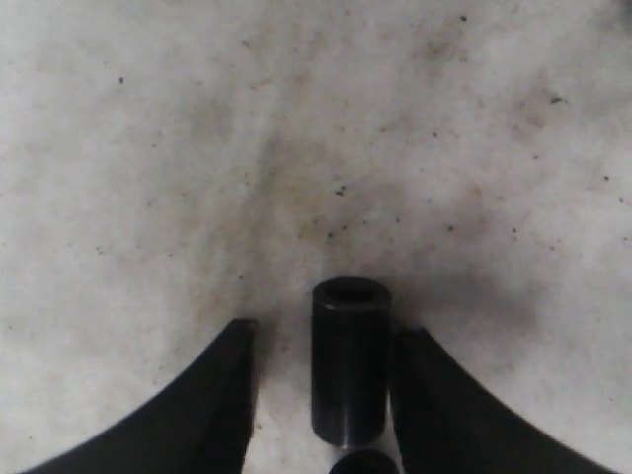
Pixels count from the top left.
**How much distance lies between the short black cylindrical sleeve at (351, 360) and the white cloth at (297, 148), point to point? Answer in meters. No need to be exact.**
0.05 meters

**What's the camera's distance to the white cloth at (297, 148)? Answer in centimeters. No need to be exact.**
11 centimeters

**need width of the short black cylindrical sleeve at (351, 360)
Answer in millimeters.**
18 millimeters

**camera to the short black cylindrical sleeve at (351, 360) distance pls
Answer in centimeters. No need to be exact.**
11 centimeters

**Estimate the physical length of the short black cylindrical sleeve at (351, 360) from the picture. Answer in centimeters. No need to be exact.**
4 centimeters

